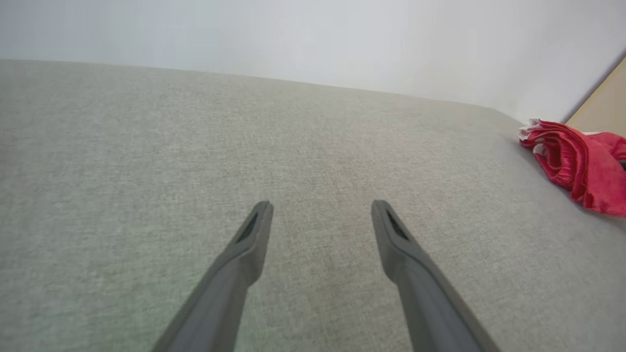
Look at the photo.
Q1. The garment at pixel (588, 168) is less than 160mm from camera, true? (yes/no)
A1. no

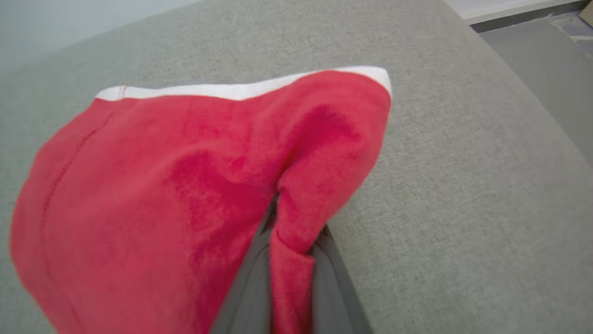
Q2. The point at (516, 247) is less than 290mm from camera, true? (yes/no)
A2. yes

